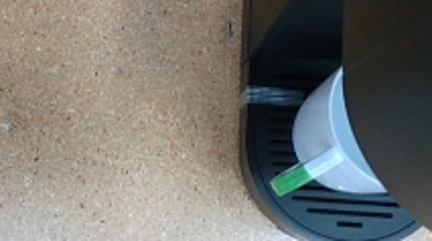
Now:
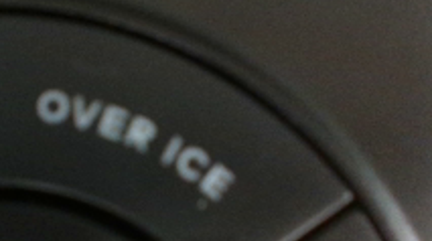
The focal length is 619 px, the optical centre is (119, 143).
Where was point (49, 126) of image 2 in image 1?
out of view
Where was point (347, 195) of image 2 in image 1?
out of view
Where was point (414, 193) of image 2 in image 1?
out of view
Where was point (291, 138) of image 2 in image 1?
out of view
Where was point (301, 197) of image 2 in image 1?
out of view
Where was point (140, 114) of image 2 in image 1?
out of view
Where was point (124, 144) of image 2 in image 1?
out of view
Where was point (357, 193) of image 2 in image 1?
out of view
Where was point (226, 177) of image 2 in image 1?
out of view
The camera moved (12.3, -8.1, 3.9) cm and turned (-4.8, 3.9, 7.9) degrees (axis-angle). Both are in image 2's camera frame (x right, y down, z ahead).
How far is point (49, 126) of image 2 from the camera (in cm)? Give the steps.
Match in image 1: out of view, so can't triangulate
Depth by eye ~ 4.6 cm
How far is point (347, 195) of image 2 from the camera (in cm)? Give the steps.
Match in image 1: out of view, so can't triangulate
Depth by eye ~ 4.7 cm
